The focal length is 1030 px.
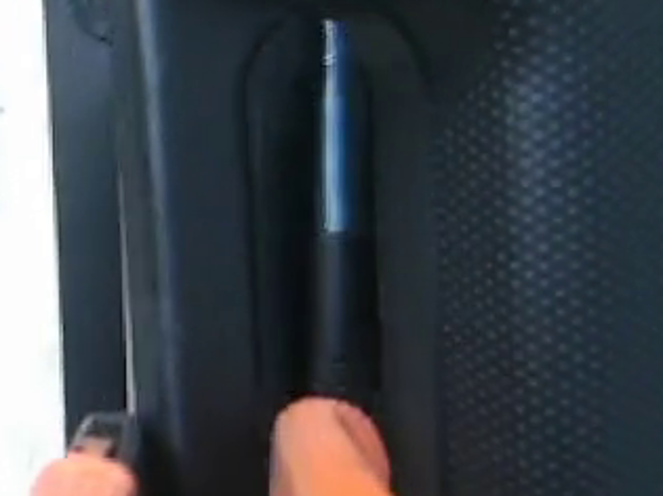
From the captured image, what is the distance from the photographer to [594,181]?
0.365 feet

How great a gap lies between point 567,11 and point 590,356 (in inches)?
1.42

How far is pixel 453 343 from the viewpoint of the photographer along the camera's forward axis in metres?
0.115

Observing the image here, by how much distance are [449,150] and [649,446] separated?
0.128 feet

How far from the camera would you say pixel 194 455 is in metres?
0.107

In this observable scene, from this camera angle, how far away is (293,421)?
0.362 ft

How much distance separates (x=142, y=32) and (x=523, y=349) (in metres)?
0.052

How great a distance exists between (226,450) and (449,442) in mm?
25

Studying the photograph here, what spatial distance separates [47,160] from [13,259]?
0.025m

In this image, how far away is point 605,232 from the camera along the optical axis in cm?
11.3

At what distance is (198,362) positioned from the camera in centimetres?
10.6

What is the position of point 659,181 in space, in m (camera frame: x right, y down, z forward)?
(0.034, -0.007, 0.114)

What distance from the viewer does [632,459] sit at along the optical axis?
11.8cm

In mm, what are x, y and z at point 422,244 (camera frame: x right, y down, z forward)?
(10, 0, 115)

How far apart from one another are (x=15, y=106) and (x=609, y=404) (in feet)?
0.551

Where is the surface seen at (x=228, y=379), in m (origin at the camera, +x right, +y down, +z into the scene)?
(-0.011, 0.014, 0.108)

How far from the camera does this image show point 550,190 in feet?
0.361

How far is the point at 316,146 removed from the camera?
0.121 meters
